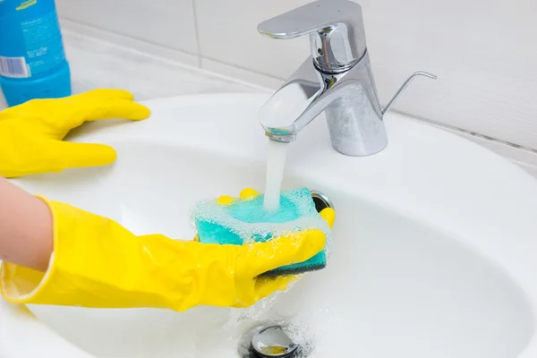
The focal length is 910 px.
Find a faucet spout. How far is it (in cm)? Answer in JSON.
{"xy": [294, 104], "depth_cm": 66.5}
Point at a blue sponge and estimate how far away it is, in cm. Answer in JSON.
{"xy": [260, 224], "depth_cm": 68.4}
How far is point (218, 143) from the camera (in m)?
0.780
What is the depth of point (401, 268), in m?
0.715
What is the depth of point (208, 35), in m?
0.889
